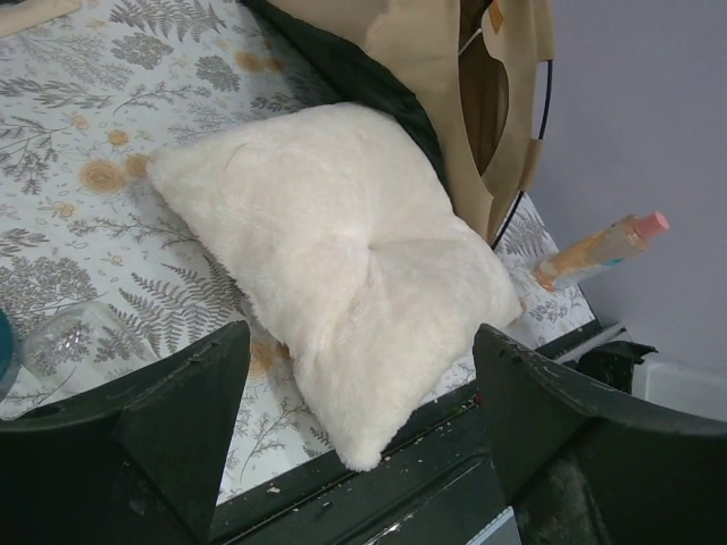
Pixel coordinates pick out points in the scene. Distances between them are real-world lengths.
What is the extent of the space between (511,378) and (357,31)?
435mm

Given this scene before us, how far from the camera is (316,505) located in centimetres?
41.5

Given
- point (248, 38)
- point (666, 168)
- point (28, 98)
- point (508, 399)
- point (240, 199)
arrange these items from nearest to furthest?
1. point (508, 399)
2. point (240, 199)
3. point (28, 98)
4. point (248, 38)
5. point (666, 168)

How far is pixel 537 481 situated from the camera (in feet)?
0.309

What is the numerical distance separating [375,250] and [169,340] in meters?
0.236

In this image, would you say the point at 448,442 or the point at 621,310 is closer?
the point at 448,442

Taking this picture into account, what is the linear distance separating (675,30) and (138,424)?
36.31 inches

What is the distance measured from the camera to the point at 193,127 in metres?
0.527

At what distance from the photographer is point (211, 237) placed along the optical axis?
40.3cm

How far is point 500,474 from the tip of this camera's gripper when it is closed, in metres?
0.060

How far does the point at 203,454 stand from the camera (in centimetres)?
10.8

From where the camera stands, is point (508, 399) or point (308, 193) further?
point (308, 193)

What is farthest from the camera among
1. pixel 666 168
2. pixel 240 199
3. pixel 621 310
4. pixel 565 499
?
pixel 621 310

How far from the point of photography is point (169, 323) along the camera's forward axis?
41.8cm

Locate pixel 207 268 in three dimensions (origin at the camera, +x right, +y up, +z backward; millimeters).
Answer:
(-165, 9, -461)

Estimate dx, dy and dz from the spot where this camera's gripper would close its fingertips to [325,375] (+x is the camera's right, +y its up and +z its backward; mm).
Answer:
(-34, -70, -251)

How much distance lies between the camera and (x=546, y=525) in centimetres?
9.0

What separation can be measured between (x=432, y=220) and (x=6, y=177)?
0.432 meters

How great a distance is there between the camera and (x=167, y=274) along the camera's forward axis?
1.432ft

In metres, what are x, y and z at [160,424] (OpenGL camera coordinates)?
(-0.040, -0.029, -0.085)

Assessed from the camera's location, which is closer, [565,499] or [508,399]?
[565,499]

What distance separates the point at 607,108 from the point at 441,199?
465 millimetres

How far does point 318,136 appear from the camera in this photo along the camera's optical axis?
1.482 feet

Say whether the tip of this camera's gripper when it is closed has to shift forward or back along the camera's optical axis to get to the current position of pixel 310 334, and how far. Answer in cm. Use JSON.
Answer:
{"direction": "forward", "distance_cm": 24.9}

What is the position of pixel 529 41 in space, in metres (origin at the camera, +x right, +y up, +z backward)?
(0.189, 0.270, -0.504)

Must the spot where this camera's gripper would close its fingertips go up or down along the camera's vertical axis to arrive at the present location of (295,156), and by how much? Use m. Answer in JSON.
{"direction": "up", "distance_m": 0.136}

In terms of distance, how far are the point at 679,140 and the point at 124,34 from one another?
0.838m
